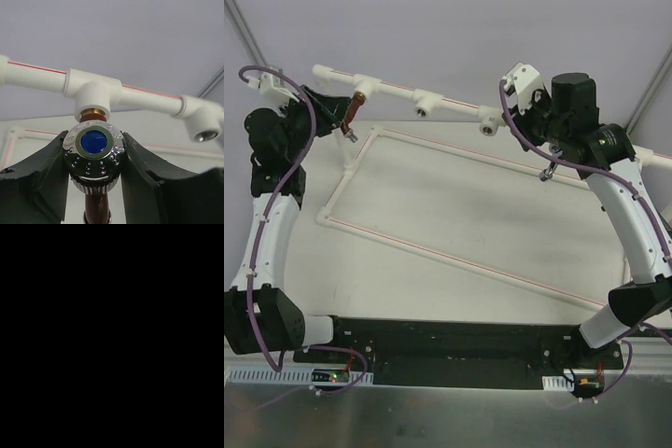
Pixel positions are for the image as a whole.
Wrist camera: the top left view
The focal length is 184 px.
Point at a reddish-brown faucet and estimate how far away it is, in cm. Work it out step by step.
Location: (94, 151)
Edges: (67, 166), (120, 166)
Span in the image = 120 - 67 = 53 px
Actual span ~ 3.2 cm
Distance from the camera = focal length * actual span / span in the image = 184 * 3.2 / 53 = 11.1 cm
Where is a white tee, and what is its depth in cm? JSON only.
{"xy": [93, 93], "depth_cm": 18.9}
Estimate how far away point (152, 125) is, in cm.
80.6
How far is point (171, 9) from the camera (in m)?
0.478
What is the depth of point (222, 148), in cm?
86.1
